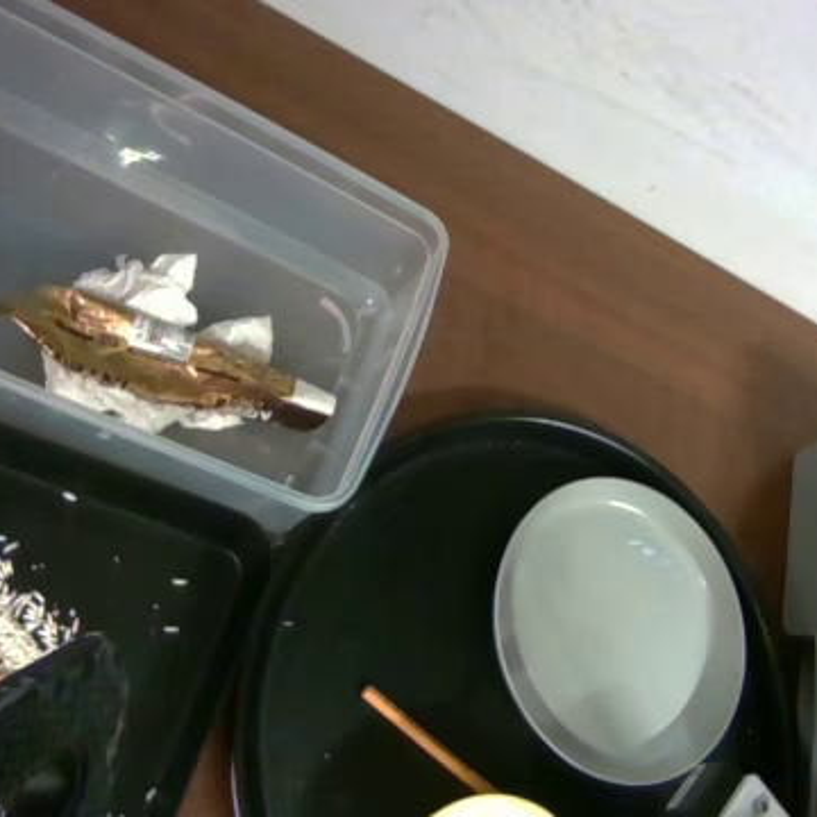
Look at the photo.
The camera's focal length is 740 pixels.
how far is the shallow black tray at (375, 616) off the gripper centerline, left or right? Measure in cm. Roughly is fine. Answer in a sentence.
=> Lining my fingers up with the shallow black tray at (375, 616) takes a sideways move of 7 centimetres to the left.
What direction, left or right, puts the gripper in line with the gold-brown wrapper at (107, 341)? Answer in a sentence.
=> Aligning the TCP with the gold-brown wrapper at (107, 341) requires a shift to the left.
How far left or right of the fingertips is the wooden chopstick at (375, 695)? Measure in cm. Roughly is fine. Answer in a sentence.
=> Compared with the fingertips, the wooden chopstick at (375, 695) sits off to the side by 6 centimetres to the left.
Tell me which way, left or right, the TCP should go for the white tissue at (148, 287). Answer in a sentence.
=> Horizontally, the white tissue at (148, 287) is offset from the gripper to the left.
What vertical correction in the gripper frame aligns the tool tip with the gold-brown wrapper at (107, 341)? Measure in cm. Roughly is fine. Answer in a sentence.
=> For the arm to point straight at the gold-brown wrapper at (107, 341), its up/down shift in the end effector's frame is 6 centimetres down.
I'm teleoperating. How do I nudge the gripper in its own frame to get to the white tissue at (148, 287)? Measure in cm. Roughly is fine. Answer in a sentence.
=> The hand-frame displacement from the fingertips to the white tissue at (148, 287) is 18 centimetres to the left, 4 centimetres down and 30 centimetres forward.
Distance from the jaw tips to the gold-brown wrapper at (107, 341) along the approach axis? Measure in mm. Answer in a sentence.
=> The forward offset of the gold-brown wrapper at (107, 341) from the gripper's fingertips along the tool axis is 271 millimetres.
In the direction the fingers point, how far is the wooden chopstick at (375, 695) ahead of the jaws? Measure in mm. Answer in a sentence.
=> Looking down the gripper's axis, the fingertips are behind the wooden chopstick at (375, 695) by 226 millimetres.
